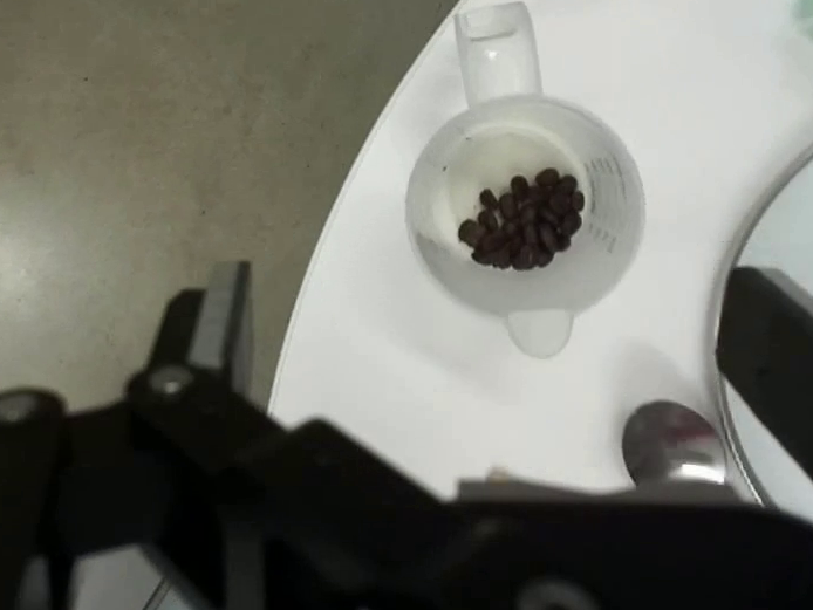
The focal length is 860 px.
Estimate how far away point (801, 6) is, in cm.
36.4
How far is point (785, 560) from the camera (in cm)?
8.8
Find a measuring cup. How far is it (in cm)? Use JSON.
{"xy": [612, 213], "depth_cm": 37.0}
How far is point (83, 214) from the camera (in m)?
1.219
